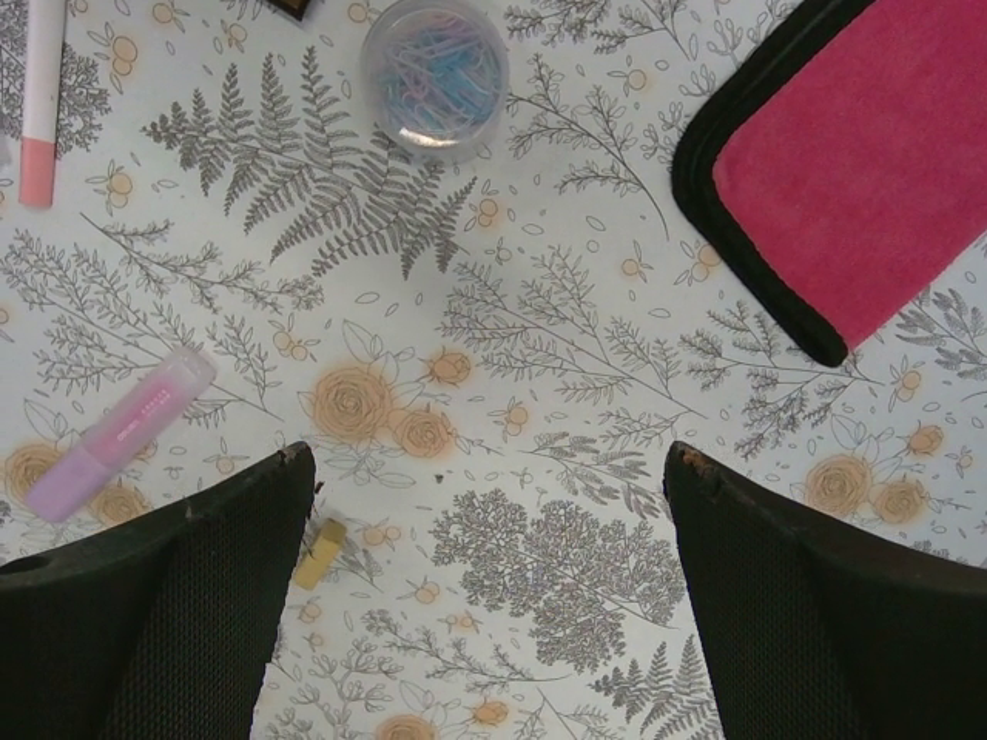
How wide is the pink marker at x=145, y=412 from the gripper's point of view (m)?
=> About 0.024 m across.
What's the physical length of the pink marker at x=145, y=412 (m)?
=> Maybe 0.118 m.
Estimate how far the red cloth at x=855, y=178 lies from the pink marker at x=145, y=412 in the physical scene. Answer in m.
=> Estimated: 0.375 m.
